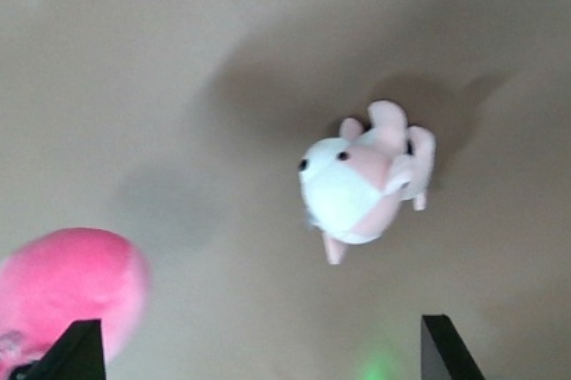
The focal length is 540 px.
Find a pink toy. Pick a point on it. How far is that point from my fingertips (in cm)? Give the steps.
Where the fingertips would meet: pixel (263, 326), depth ≈ 16.4 cm
Pink toy: pixel (359, 175), depth ≈ 54.4 cm
Ahead = object depth - fingertip depth = 54.4 - 16.4 = 38.0 cm
Right of the fingertips ≈ 7.1 cm
Down from the fingertips ≈ -1.4 cm
Straight-line distance = √(ahead² + right² + down²) = √(38.0² + 7.1² + (-1.4)²) = 38.7 cm
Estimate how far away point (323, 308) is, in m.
0.908
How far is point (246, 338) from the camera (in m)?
1.048
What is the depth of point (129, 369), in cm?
132.1
